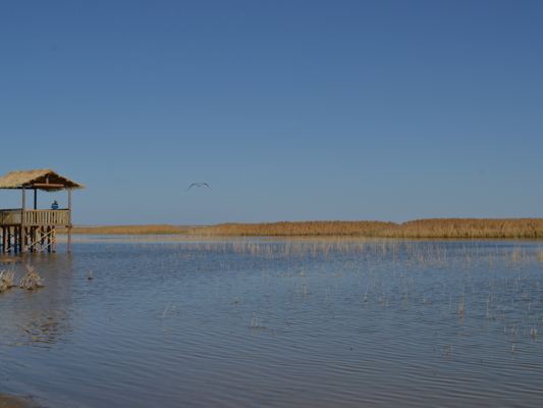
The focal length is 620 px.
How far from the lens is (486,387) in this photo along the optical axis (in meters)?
7.65

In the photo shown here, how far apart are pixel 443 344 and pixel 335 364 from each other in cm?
245

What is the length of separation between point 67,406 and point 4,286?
1197 cm

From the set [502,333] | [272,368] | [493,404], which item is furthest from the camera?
[502,333]

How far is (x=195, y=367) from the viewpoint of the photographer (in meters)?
8.71

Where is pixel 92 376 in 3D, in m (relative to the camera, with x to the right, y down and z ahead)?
(-2.36, 2.27, 8.13)

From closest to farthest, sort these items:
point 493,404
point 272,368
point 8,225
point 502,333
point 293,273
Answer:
point 493,404, point 272,368, point 502,333, point 293,273, point 8,225

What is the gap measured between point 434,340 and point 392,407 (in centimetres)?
420

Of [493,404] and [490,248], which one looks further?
[490,248]

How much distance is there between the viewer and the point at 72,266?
2846 cm

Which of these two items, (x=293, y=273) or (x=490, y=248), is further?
(x=490, y=248)

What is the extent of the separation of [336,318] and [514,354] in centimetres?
430

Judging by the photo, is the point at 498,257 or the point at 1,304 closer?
the point at 1,304

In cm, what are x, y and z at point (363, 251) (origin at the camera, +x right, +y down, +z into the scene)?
(556, 287, 3745)

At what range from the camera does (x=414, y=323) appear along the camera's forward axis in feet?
40.6

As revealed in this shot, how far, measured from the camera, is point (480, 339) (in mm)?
10764

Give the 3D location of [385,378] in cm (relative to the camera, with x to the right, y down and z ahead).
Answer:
(149, 228, 805)

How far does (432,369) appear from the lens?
8.56 meters

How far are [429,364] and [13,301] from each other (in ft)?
36.4

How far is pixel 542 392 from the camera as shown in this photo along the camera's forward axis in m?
7.43

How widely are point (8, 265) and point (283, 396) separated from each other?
80.8 ft

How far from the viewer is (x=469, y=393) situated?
290 inches

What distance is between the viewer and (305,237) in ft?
213
